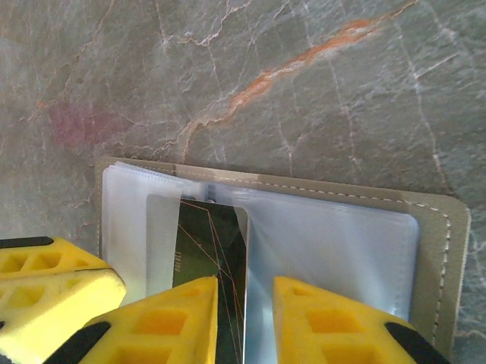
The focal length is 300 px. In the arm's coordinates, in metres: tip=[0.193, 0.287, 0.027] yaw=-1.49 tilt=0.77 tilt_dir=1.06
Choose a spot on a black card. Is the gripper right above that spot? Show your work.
Black card: pixel (209, 243)
Spot straight below the gripper: (266, 280)
Gap right in the picture: about -0.025 m
Gap up in the picture: about 0.009 m
Picture right, in the arm's axes = (cos(yaw), sin(yaw)) = (cos(-1.49), sin(-1.49)) = (0.081, -0.997)
Picture up, in the arm's axes = (-sin(yaw), cos(yaw)) = (0.997, 0.081)
Move = gap right * picture right + gap up * picture up = -0.025 * (0.081, -0.997) + 0.009 * (0.997, 0.081) = (0.007, 0.026) m
New position = tip + move = (0.193, 0.287) + (0.007, 0.026) = (0.200, 0.313) m
Length of the move = sqrt(0.007^2 + 0.026^2) = 0.027 m
Lined up (within 0.02 m)? 0.027 >= 0.02, so no
